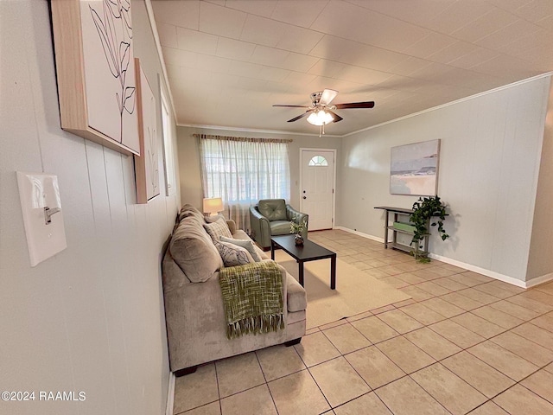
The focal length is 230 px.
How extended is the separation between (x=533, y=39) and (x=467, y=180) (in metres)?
1.78

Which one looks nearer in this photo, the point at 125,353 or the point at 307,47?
the point at 125,353

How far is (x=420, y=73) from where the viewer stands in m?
2.36

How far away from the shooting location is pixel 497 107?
2.84 meters

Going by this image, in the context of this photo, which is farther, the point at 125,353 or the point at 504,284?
the point at 504,284

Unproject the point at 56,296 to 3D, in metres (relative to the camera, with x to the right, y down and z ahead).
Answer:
(-0.36, 0.15, 0.38)

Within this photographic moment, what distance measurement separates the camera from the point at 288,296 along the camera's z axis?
5.79ft

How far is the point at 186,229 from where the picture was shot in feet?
5.65

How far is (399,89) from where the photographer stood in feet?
9.17

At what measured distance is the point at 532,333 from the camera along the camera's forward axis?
194 cm

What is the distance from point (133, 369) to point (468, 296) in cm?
323

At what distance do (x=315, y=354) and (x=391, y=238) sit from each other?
11.2 ft

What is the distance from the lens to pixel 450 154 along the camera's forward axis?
3.36 metres

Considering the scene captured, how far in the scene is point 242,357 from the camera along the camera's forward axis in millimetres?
1739

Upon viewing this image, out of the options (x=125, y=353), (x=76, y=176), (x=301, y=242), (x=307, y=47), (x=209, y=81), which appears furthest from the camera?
(x=301, y=242)

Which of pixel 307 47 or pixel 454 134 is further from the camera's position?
pixel 454 134

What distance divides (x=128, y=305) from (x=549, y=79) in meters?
4.15

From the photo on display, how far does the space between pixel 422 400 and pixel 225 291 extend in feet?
4.57

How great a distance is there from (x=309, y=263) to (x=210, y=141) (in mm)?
2993

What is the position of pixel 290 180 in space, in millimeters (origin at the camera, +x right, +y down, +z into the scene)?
(329, -628, 5223)

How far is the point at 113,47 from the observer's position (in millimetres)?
586

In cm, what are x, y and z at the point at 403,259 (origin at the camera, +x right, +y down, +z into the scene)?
(206, 85, 369)

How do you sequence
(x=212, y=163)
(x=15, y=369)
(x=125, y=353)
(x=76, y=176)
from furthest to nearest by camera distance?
1. (x=212, y=163)
2. (x=125, y=353)
3. (x=76, y=176)
4. (x=15, y=369)
